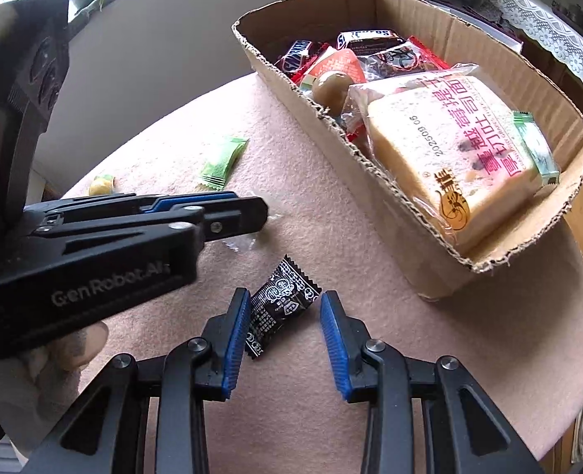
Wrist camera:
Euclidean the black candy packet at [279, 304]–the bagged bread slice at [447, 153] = 4.2in
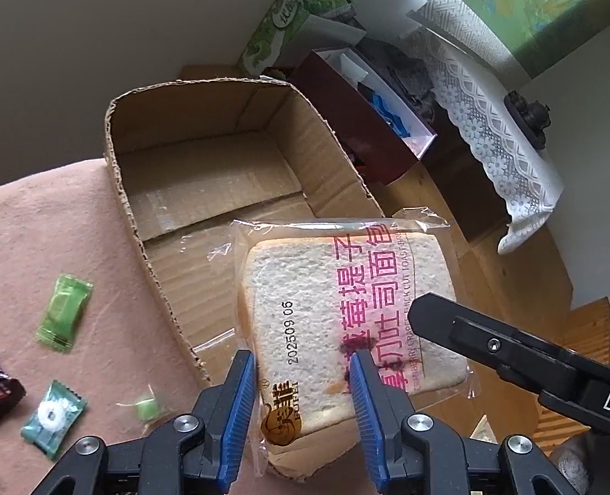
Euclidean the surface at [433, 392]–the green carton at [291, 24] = 28.5in
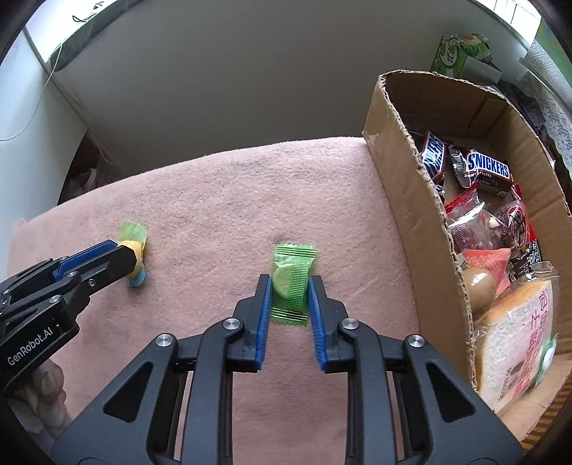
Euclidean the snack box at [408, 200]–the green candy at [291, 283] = 3.1in
